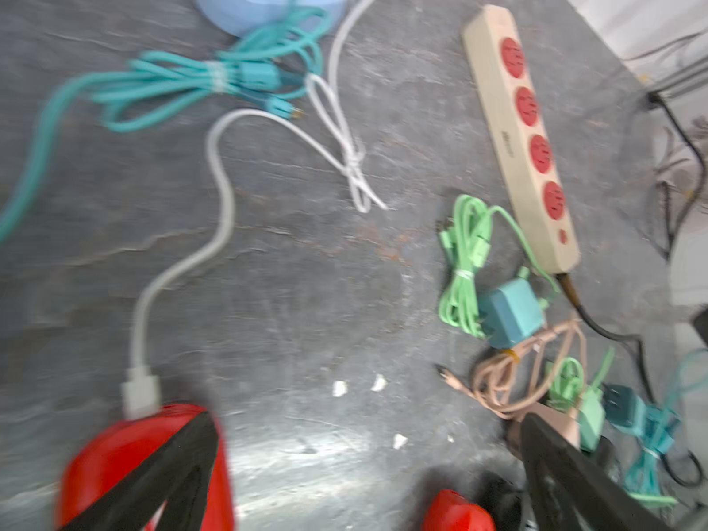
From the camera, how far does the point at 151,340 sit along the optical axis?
14.3 centimetres

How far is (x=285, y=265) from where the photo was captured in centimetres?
17.6

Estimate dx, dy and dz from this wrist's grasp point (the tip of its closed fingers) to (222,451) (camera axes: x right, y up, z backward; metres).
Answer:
(-0.066, -0.032, -0.047)

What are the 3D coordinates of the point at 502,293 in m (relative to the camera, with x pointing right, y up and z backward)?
(0.115, -0.020, -0.224)

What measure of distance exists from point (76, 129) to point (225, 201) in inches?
2.56

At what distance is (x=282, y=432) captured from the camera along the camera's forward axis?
16.6cm

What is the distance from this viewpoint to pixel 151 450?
12.4cm

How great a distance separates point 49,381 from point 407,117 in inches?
9.94

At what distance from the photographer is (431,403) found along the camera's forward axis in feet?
0.71

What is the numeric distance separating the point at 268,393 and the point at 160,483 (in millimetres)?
91

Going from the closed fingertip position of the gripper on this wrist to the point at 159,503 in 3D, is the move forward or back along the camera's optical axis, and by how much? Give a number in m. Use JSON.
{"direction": "back", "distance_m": 0.020}

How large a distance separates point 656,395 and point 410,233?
491 millimetres

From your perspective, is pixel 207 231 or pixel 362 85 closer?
pixel 207 231

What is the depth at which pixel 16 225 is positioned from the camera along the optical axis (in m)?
0.13

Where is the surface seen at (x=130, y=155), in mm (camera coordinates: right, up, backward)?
(-106, 49, -147)

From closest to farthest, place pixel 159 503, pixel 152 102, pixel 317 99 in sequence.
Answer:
1. pixel 159 503
2. pixel 152 102
3. pixel 317 99

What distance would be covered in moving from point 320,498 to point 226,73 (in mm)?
225

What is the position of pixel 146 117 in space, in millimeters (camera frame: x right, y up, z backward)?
(-101, 68, -150)

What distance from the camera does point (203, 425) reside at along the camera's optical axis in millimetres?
93

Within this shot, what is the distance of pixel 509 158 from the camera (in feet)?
0.92

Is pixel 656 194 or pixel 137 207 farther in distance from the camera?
pixel 656 194

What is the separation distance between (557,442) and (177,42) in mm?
232

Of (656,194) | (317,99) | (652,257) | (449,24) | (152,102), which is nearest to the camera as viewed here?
(152,102)

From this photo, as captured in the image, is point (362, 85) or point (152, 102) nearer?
point (152, 102)

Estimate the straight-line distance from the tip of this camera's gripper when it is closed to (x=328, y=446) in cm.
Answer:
9.8

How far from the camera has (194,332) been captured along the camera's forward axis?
0.498 feet

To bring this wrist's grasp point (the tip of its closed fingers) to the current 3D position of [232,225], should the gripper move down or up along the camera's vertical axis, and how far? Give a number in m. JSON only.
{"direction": "up", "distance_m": 0.070}
